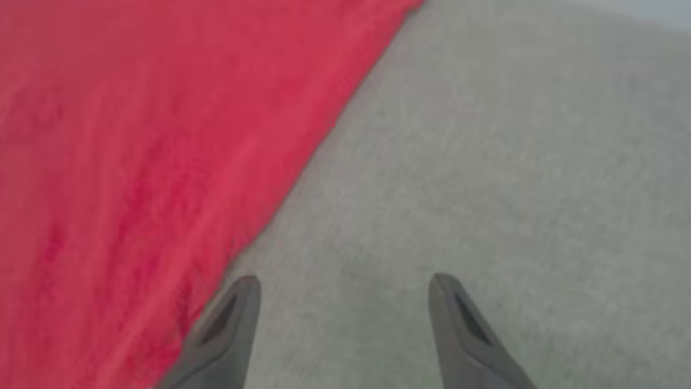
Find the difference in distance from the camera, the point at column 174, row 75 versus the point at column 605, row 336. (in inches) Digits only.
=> 2.8
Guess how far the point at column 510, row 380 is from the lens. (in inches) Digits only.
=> 2.9
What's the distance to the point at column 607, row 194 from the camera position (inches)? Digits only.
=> 8.0
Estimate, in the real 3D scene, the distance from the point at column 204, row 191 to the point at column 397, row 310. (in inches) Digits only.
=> 4.3
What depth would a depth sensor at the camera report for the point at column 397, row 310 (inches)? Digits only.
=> 7.2
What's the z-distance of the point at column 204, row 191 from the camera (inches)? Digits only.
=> 8.1
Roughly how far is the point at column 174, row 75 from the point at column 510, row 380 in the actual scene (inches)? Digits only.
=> 9.3
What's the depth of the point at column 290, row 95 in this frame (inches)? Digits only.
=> 9.1
